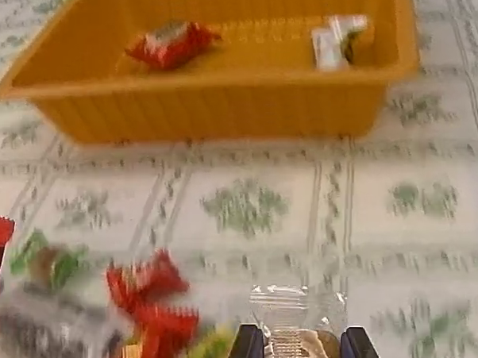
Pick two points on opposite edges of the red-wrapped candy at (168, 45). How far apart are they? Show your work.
Real size: about 6.0 cm
Endpoints: (138, 60), (207, 28)
Size in pixels = sqrt((207 - 138)^2 + (60 - 28)^2) = 76 px
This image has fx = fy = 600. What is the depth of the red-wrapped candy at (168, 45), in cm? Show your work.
Depth = focal length * real size / size in pixels = 600 * 6.0 / 76 = 47.4 cm
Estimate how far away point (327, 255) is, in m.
0.305
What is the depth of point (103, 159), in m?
0.393
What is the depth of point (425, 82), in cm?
41.0
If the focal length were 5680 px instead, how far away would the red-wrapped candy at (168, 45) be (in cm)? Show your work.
Depth = focal length * real size / size in pixels = 5680 * 6.0 / 76 = 448.4 cm
